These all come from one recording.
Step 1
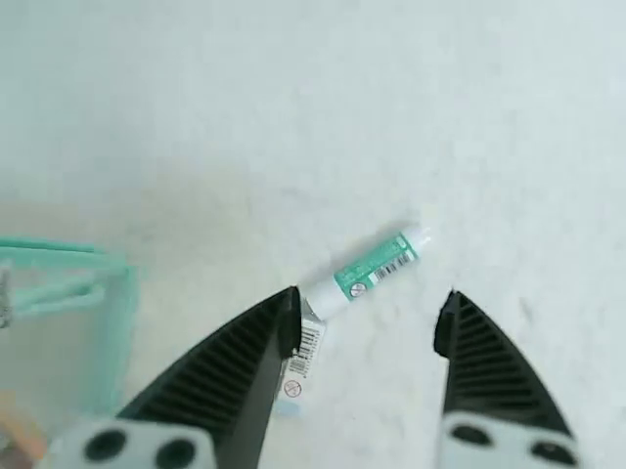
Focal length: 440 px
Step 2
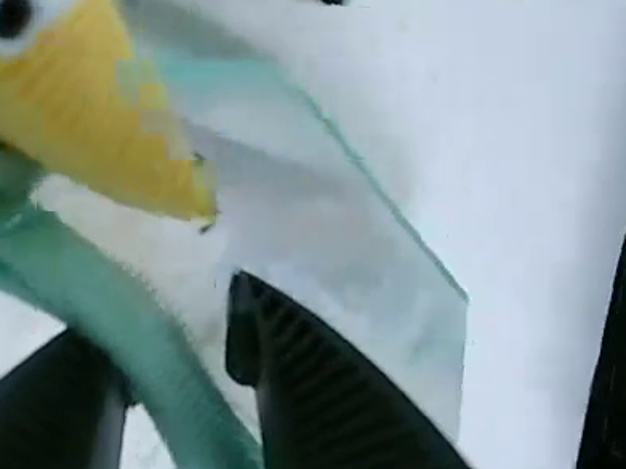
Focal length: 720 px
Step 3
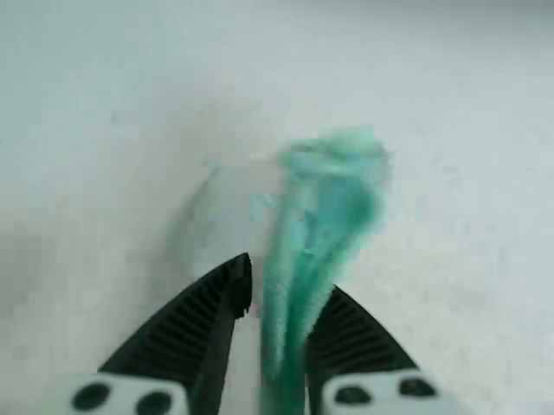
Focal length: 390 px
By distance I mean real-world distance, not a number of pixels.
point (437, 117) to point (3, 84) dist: 42.9 centimeters.
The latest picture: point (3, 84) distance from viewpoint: 40.2 centimeters.
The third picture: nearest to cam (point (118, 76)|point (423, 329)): Point (423, 329).
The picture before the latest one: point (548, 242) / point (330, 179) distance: 18.2 centimeters.
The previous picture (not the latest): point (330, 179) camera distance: 32.8 centimeters.
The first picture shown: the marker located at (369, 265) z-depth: 27.7 centimeters.
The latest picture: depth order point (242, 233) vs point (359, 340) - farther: Point (242, 233).
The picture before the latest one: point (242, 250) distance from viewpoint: 30.9 centimeters.
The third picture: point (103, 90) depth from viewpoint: 38.1 centimeters.
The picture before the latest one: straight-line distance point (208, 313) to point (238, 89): 9.8 centimeters.
